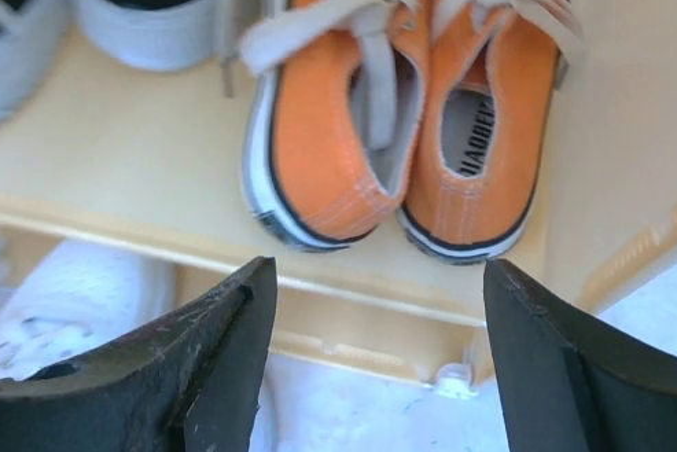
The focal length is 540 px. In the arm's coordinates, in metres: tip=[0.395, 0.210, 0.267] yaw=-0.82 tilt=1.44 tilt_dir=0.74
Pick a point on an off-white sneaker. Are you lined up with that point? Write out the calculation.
Off-white sneaker: pixel (88, 293)
Going straight down, the gripper lands at: (350, 422)
Gap right in the picture: about -0.158 m
Gap up in the picture: about 0.056 m
Picture right, in the arm's axes = (cos(yaw), sin(yaw)) = (cos(-0.82), sin(-0.82)) = (0.682, -0.731)
Picture up, in the arm's axes = (-sin(yaw), cos(yaw)) = (0.731, 0.682)
Move = gap right * picture right + gap up * picture up = -0.158 * (0.682, -0.731) + 0.056 * (0.731, 0.682) = (-0.067, 0.154) m
Target = tip + move = (0.395, 0.210) + (-0.067, 0.154) = (0.328, 0.364) m
Distance to move = sqrt((-0.067)^2 + 0.154^2) = 0.168 m
Lined up (within 0.02 m)? 0.168 >= 0.02, so no
